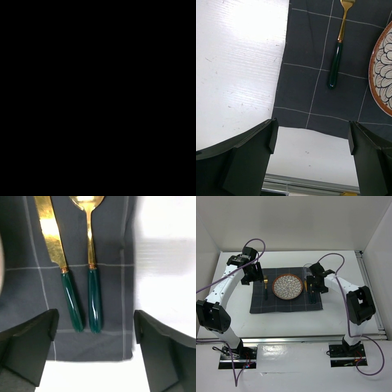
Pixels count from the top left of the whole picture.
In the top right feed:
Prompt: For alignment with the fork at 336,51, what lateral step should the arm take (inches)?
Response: right by 1.4

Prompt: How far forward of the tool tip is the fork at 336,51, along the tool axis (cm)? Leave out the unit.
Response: 17.6

